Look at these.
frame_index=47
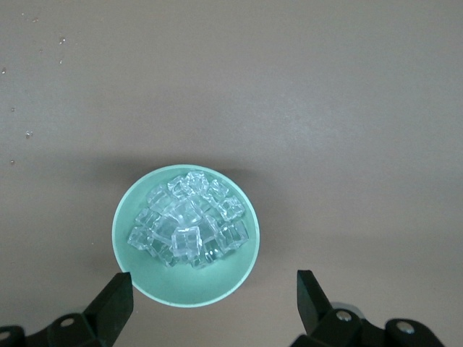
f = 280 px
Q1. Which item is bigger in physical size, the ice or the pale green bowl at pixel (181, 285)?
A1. the pale green bowl

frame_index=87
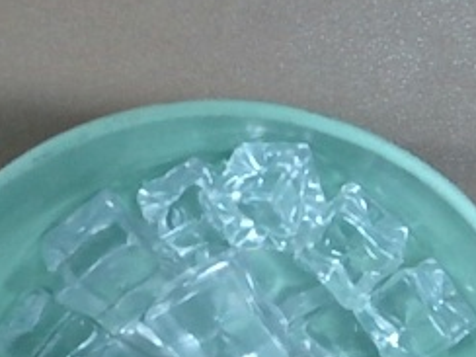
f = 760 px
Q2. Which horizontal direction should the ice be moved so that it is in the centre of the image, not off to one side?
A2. left

